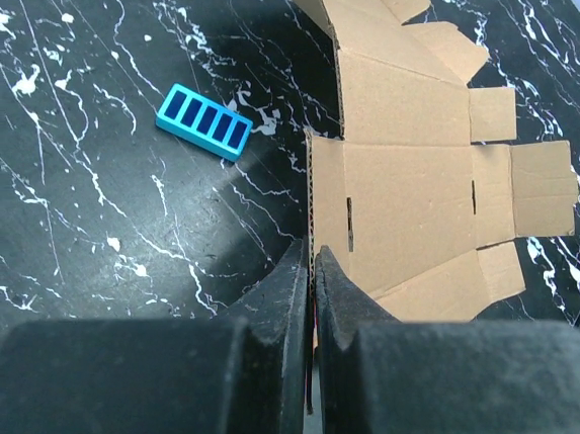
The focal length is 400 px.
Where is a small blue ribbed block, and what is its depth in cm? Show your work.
Position in the image: (189, 115)
Edges: (164, 103), (245, 143)
Size in the image = sqrt((245 - 164)^2 + (143 - 103)^2) = 90 px
Physical size: about 5.7 cm
Depth = focal length * physical size / size in the image = 400 * 5.7 / 90 = 25.3 cm
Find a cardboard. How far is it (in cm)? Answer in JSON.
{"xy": [419, 206], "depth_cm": 27.0}
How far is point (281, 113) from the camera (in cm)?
30.5
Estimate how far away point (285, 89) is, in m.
0.313
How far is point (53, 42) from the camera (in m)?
0.249
